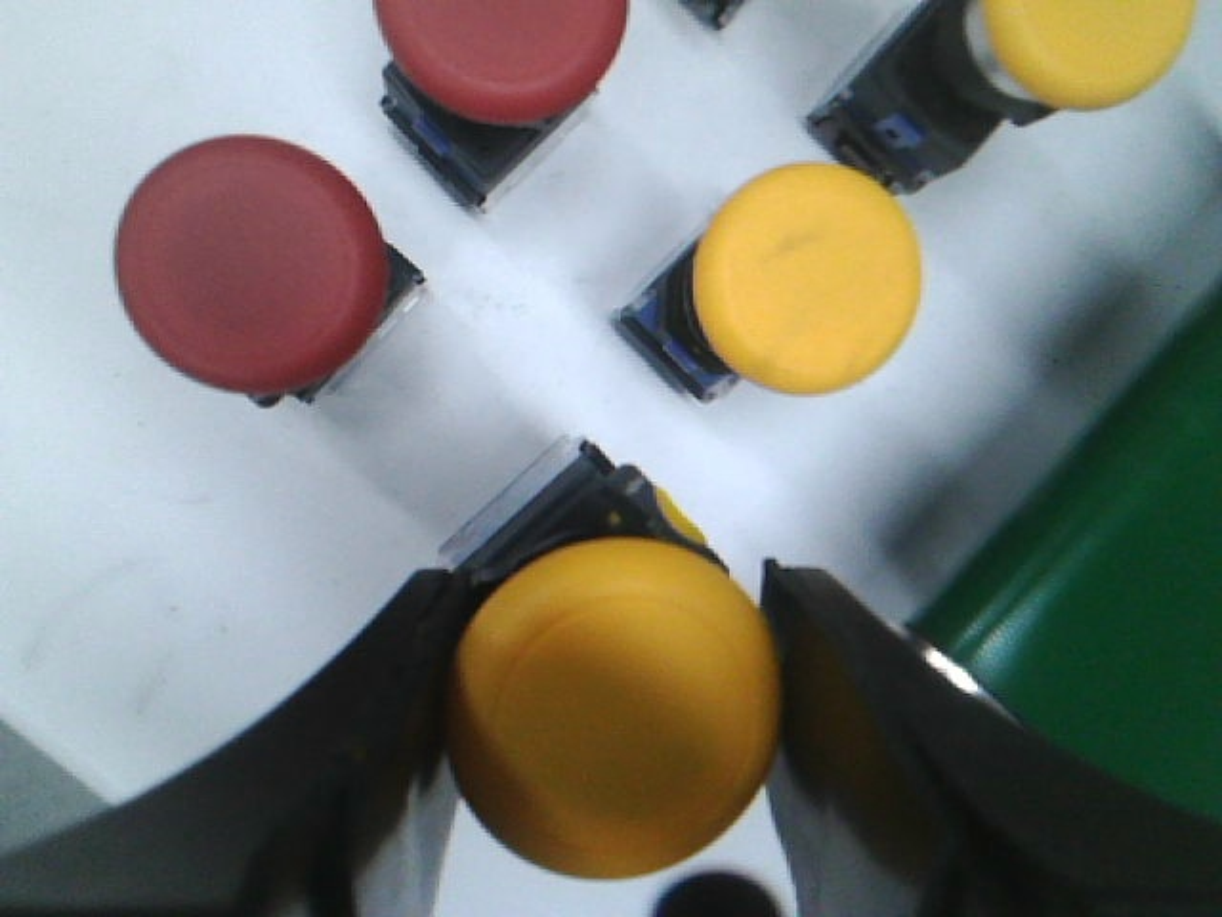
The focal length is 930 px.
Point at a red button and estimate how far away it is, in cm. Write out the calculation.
Location: (252, 268)
Edges: (162, 354), (340, 176)
Size in the image = √((340 - 162)² + (354 - 176)²) = 252 px
Physical size ≈ 3.7 cm
Distance = focal length × physical size / size in the image = 930 × 3.7 / 252 = 13.7 cm
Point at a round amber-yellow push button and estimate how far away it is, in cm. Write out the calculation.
Location: (1075, 52)
Edges: (997, 54), (1177, 54)
Size in the image = 1177 - 997 = 180 px
Physical size ≈ 3.1 cm
Distance = focal length × physical size / size in the image = 930 × 3.1 / 180 = 16.0 cm
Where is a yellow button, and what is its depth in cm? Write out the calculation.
Location: (617, 682)
Edges: (613, 539), (613, 875)
Size in the image = 875 - 539 = 336 px
Physical size ≈ 3.5 cm
Distance = focal length × physical size / size in the image = 930 × 3.5 / 336 = 9.7 cm
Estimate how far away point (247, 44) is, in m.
0.205
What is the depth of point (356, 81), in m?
0.209
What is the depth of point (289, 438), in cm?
21.1
